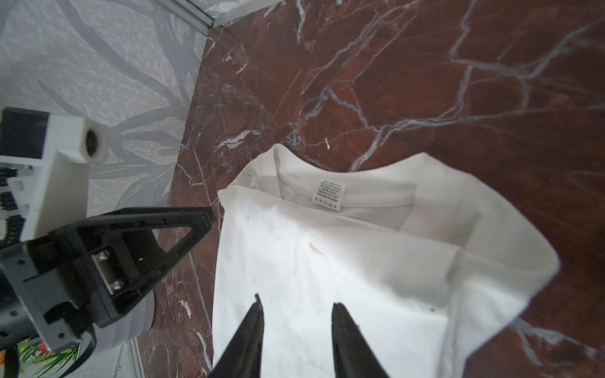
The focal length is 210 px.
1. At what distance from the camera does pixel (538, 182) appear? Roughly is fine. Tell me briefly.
The camera is 113 mm from pixel (538, 182).
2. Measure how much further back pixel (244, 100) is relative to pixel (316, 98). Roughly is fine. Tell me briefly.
About 96 mm further away.
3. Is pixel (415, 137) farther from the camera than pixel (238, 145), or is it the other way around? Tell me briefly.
Probably pixel (238, 145).
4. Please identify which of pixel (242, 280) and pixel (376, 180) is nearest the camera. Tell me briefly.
That would be pixel (376, 180).
